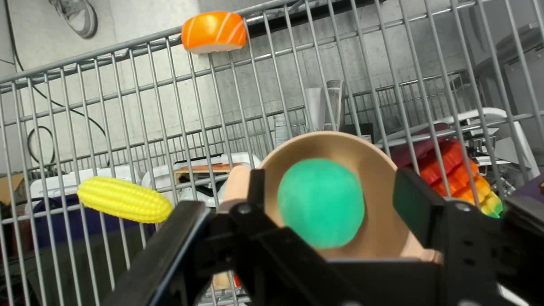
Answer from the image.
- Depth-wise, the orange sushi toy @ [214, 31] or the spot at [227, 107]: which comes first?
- the orange sushi toy @ [214, 31]
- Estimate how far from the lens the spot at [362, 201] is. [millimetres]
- approx. 230mm
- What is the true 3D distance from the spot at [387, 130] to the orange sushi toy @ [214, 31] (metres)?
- approx. 0.690m
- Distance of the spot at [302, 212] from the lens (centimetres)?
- approx. 22.8cm
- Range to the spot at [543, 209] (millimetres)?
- approx. 117mm
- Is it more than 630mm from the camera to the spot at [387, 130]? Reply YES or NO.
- YES
